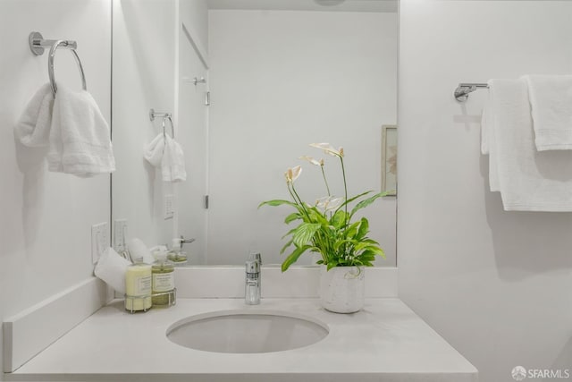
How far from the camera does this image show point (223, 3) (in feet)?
4.55

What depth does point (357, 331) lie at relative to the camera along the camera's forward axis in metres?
1.04

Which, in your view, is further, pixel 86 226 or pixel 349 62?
pixel 349 62

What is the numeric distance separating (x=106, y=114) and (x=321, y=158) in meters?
0.70

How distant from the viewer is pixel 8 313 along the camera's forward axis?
0.79 meters

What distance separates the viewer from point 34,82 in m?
0.88

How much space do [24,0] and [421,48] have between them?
1.15 m

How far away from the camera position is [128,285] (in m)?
1.16

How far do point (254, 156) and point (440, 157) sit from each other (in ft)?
2.08

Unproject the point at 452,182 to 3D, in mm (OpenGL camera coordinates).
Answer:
(568, 27, -1399)

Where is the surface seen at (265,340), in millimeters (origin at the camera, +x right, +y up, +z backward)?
(-59, -435, -1196)

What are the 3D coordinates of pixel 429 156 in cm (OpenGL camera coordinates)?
(49, 12, -140)

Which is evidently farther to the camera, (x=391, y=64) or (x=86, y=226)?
(x=391, y=64)

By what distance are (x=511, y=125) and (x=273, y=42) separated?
2.66 ft

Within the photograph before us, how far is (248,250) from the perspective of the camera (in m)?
1.38

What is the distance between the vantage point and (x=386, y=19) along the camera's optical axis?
4.55 feet

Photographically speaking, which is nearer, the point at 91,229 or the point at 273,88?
the point at 91,229

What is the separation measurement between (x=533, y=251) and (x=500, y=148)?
404mm

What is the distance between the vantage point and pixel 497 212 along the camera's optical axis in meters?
1.40

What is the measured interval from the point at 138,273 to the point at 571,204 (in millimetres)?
1321

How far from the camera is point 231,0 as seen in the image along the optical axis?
1.38 metres
